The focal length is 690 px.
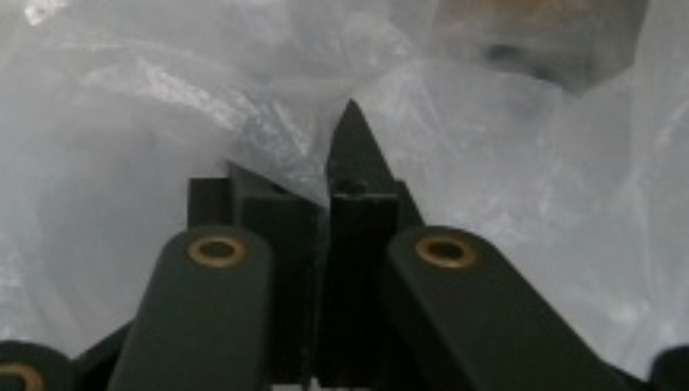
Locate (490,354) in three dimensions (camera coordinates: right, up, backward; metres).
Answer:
(0.012, -0.013, -0.062)

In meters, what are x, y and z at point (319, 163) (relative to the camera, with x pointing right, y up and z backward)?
(-0.004, 0.004, -0.095)

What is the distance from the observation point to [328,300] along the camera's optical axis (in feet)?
0.279

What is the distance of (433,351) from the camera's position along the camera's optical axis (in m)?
0.066

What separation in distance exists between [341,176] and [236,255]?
2.0 centimetres

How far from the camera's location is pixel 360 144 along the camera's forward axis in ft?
0.321

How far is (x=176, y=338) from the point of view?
61 mm

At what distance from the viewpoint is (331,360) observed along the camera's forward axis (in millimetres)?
87

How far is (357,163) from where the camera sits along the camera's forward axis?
0.303 ft

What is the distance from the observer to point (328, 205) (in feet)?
0.286

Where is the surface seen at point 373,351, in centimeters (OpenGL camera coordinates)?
(0.3, -1.8, -8.6)

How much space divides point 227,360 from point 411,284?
2.1 centimetres

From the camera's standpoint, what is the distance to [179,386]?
0.056m

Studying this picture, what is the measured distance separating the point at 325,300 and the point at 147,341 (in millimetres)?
29

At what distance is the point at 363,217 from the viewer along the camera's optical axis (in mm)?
85
